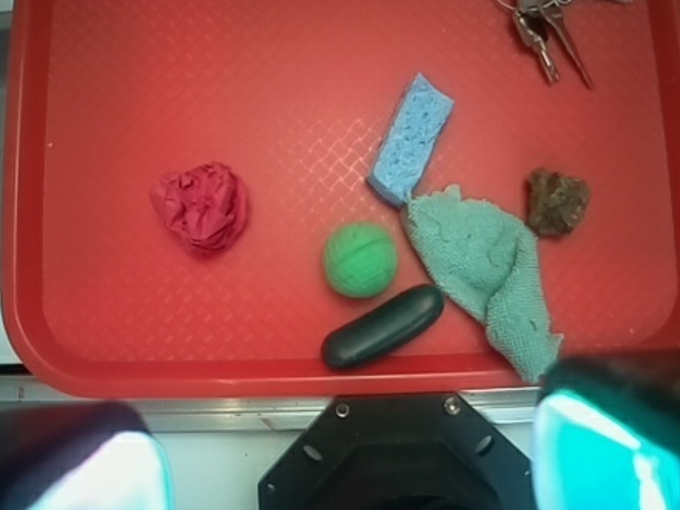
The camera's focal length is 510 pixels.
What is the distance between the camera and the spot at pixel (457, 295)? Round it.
27 cm.

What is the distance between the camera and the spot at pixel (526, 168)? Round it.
29 cm.

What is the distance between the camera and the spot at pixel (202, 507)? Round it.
28 cm.

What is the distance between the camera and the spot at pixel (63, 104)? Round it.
30 cm.

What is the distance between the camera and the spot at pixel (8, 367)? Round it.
29 cm.

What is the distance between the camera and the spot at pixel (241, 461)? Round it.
28 cm.

